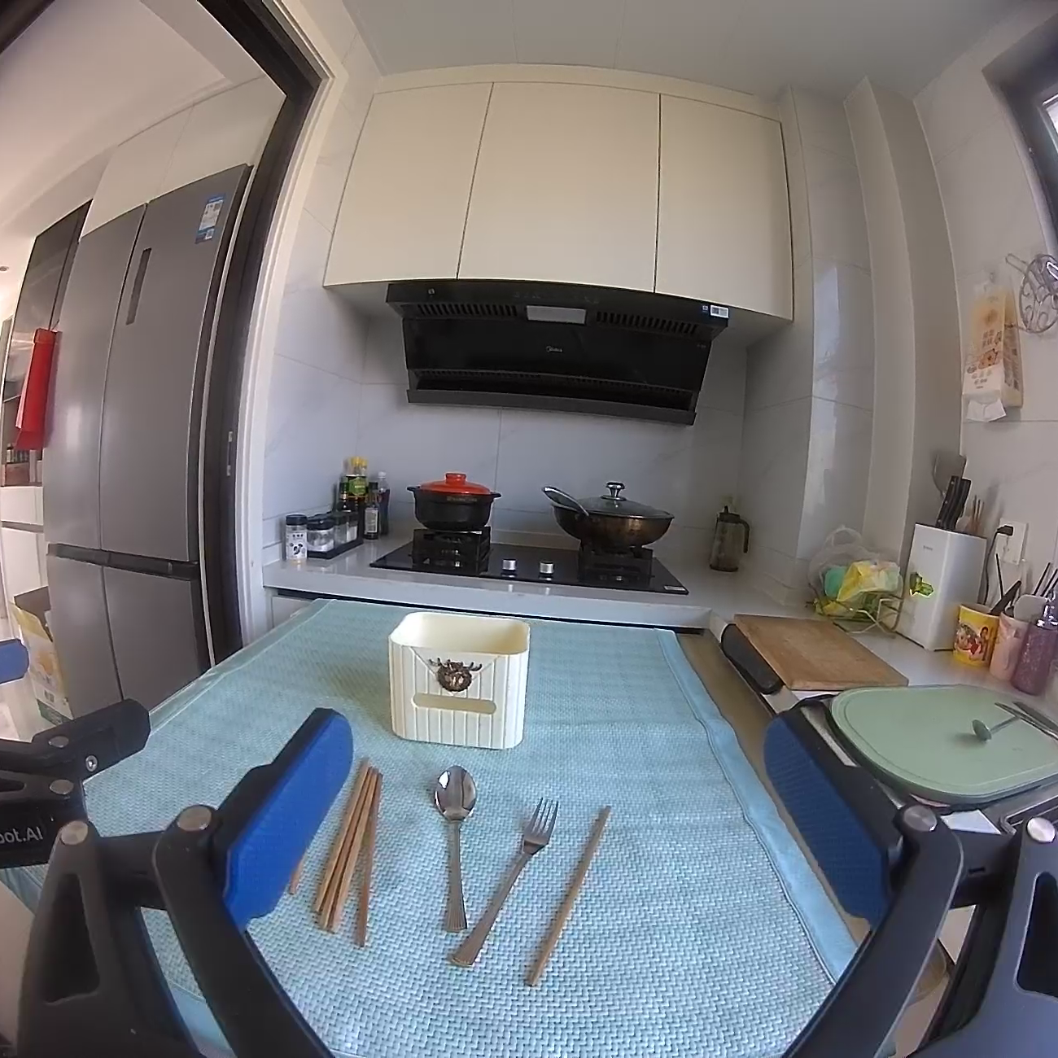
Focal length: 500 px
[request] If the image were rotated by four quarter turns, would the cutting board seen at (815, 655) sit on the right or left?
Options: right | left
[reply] right
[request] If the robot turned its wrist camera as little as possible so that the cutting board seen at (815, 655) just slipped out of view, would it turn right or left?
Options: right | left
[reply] left
